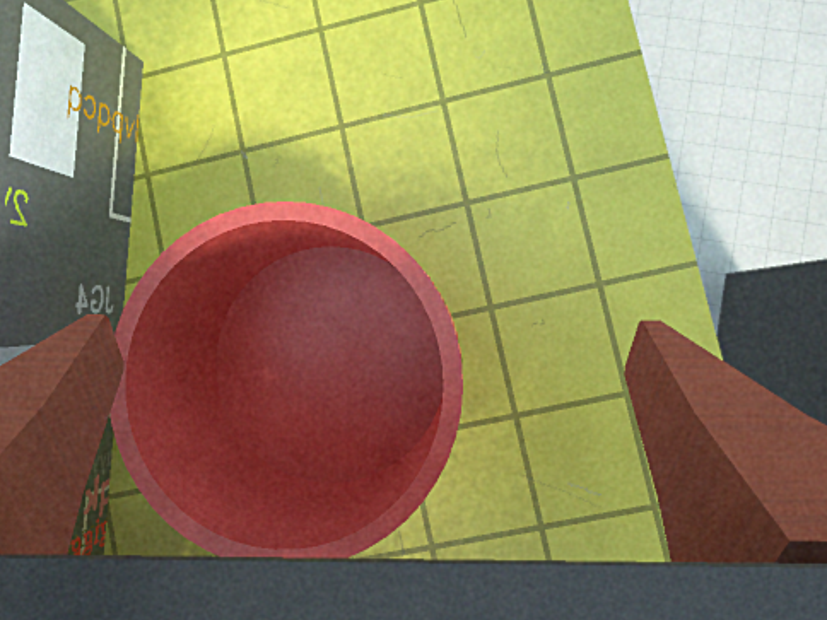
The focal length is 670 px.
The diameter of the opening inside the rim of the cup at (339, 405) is 0.066 m.
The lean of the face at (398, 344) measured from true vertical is 90 degrees.
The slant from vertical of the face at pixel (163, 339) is 1 degree.
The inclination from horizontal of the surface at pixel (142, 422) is 90 degrees.
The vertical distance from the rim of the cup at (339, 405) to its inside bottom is 0.048 m.
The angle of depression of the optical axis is 85 degrees.
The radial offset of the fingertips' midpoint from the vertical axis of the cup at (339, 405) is 0.023 m.
